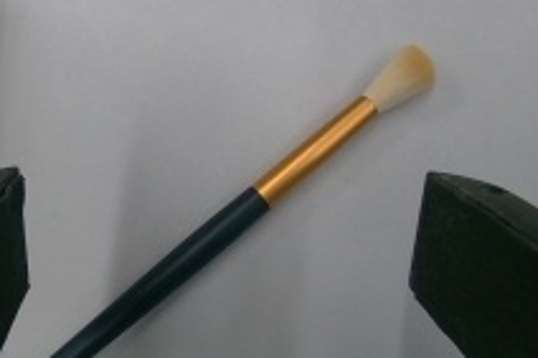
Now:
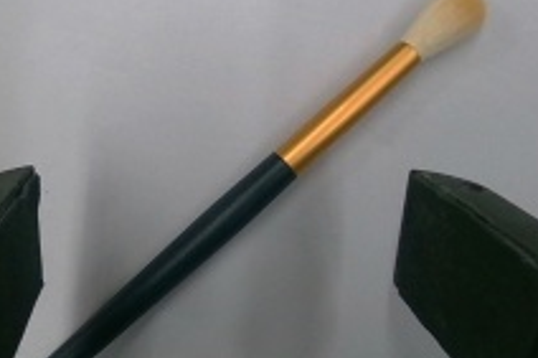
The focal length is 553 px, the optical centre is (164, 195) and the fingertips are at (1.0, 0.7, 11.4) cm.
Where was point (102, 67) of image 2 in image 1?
[107, 110]
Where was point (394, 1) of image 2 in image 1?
[357, 62]
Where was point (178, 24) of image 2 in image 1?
[173, 75]
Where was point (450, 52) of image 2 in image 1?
[404, 105]
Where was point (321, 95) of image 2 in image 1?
[293, 139]
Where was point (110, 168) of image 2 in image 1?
[112, 196]
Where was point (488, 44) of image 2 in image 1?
[438, 100]
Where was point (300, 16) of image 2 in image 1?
[277, 72]
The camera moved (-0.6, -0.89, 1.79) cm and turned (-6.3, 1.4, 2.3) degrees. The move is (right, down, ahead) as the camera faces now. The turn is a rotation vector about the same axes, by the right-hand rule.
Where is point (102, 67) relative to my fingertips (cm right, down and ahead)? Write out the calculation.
Same point in image 1: (107, 110)
Lens distortion: small
Corrected for the turn = (107, 110) rotated by (6.3, -1.4, -2.3) degrees = (87, 49)
Disparity in y = 49 - 67 = -18 px
Pixels from centre = 49 - 195 = -146 px
Depth = (focal length × move down - pixels from centre × move ahead) / disparity = (553 × (-0.89) - (-146) × 1.79) / (-18) = (-492.17 - (-261.34)) / (-18) = -230.83 / (-18) = 12.8 cm
Right of the camera = (x - centre x) × depth / focal length = (102 - 164) × 12.8 / 553 = -1.4 cm
Down from the camera = (y - centre y) × depth / focal length = (67 - 195) × 12.8 / 553 = -3.0 cm
From the fingertips = (right, down, depth) - fingertips = (-1.4, -3.0, 12.8) - (1.0, 0.7, 11.4) = (-2.4, -3.7, 1.4) cm
Between the fingers? no
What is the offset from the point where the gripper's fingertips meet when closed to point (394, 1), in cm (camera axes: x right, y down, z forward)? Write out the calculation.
Same point in image 1: (357, 62)
Lens distortion: small
Corrected for the turn = (357, 62) rotated by (6.3, -1.4, -2.3) degrees = (341, -11)
Disparity in x = 341 - 394 = -53 px
Pixels from centre = 341 - 164 = 177 px
Depth = (focal length × move right - pixels from centre × move ahead) / disparity = (553 × (-0.6) - 177 × 1.79) / (-53) = (-331.8 - 316.83) / (-53) = -648.63 / (-53) = 12.2 cm
Right of the camera = (x - centre x) × depth / focal length = (394 - 164) × 12.2 / 553 = 5.1 cm
Down from the camera = (y - centre y) × depth / focal length = (1 - 195) × 12.2 / 553 = -4.3 cm
From the fingertips = (right, down, depth) - fingertips = (5.1, -4.3, 12.2) - (1.0, 0.7, 11.4) = (4.1, -5.0, 0.8) cm
Between the fingers? no
